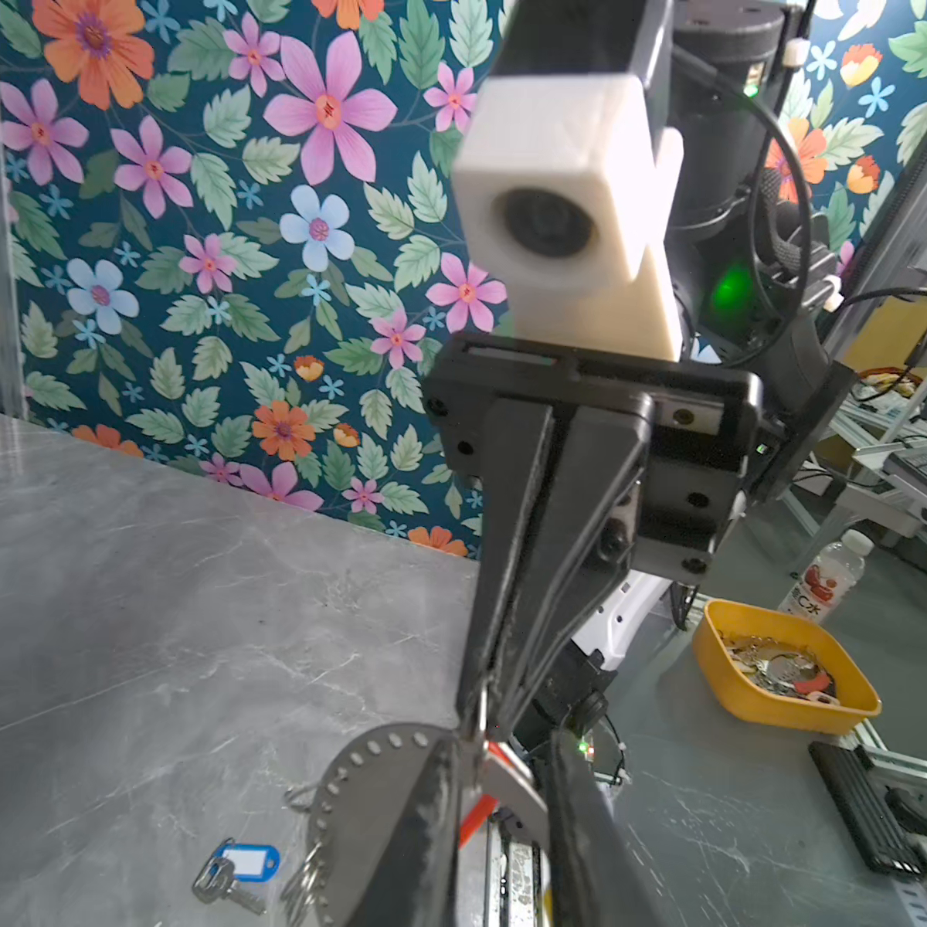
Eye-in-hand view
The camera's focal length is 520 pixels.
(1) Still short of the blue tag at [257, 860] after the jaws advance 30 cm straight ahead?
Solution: no
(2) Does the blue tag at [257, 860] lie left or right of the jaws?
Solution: left
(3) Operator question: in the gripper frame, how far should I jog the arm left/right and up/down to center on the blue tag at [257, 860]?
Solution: left 18.8 cm, down 33.9 cm
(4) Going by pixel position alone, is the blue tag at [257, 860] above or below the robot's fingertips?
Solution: below
